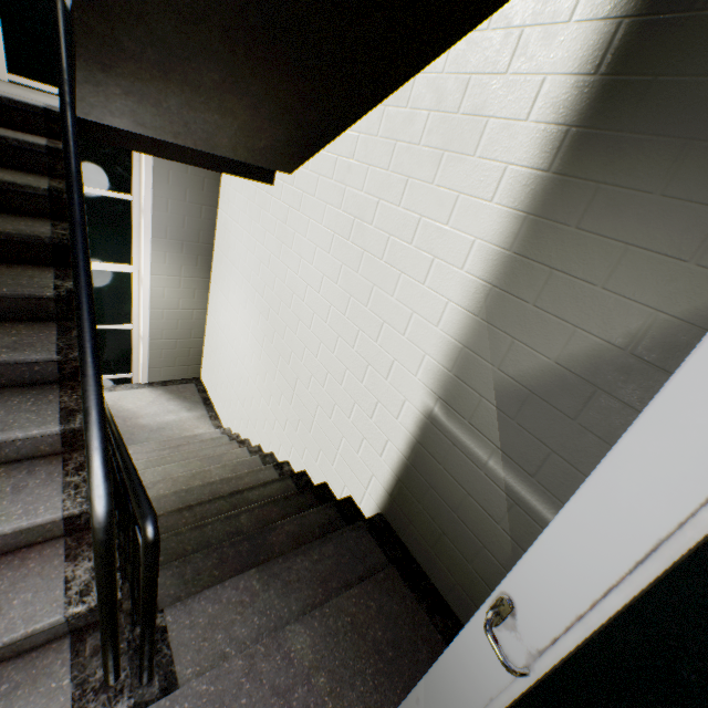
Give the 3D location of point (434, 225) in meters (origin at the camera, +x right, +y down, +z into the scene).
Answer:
(0.44, -0.71, 1.94)

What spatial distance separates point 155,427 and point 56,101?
3.59 meters

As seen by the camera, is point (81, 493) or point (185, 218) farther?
point (185, 218)

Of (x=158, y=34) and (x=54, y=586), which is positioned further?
(x=158, y=34)

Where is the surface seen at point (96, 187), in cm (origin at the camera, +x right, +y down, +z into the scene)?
(-297, -192, 409)

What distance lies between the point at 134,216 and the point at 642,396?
206 inches

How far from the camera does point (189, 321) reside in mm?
5344

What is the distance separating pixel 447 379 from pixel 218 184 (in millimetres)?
4198

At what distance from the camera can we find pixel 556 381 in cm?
149

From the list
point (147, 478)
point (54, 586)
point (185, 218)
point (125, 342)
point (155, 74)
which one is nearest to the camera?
point (54, 586)

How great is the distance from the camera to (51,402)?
62.3 inches

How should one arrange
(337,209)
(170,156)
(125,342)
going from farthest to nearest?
(125,342) > (170,156) > (337,209)

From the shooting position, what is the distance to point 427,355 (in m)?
2.03

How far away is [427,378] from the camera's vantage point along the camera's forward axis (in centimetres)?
204

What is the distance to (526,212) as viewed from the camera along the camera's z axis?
1.54 metres

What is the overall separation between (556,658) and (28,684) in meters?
1.68

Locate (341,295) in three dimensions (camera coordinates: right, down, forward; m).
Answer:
(-0.10, -0.44, 2.66)

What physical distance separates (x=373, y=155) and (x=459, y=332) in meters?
1.32

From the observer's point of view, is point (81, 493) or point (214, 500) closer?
point (81, 493)

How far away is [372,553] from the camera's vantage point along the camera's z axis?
84.9 inches

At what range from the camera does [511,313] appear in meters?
1.62

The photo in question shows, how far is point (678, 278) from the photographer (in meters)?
1.17

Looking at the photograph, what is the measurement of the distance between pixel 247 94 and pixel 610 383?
2.41 meters
